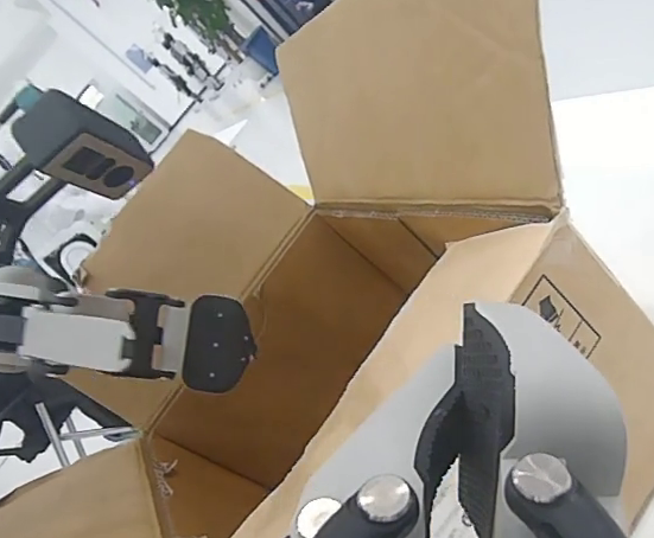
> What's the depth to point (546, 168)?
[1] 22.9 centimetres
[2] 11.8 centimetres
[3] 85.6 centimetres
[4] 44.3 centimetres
[1] 22.9 centimetres
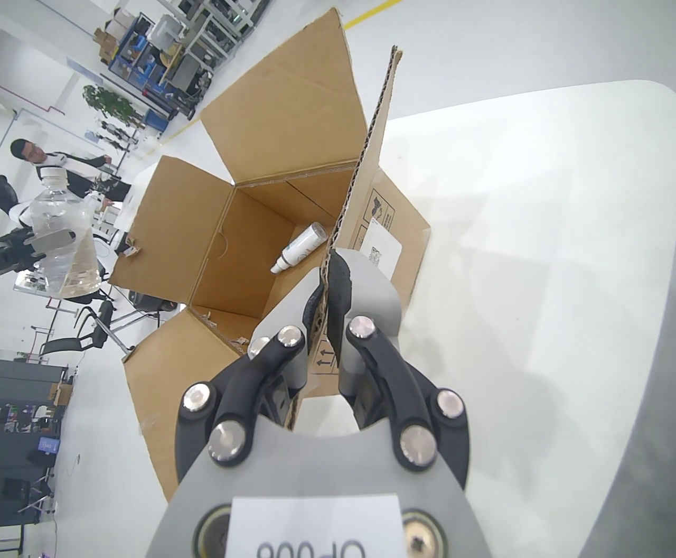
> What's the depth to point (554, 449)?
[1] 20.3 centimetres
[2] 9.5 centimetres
[1] 20.3 centimetres
